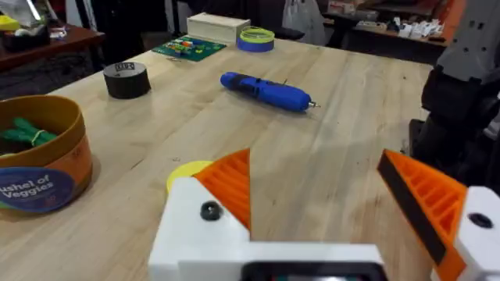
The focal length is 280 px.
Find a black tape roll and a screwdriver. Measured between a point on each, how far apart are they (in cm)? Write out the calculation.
Black tape roll: at (126, 74), depth ≈ 58.0 cm
Screwdriver: at (283, 96), depth ≈ 55.5 cm
Offset across the image ≈ 32.2 cm
Depth offset = 58.0 - 55.5 = 2.5 cm
Straight-line distance = √(offset across the image² + depth offset²) = √(32.2² + 2.5²) = 32.3 cm
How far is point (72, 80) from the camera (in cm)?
264.8
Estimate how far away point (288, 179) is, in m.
0.414
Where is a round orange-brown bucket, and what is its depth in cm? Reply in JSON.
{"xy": [45, 172], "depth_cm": 30.8}
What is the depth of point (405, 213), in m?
0.166
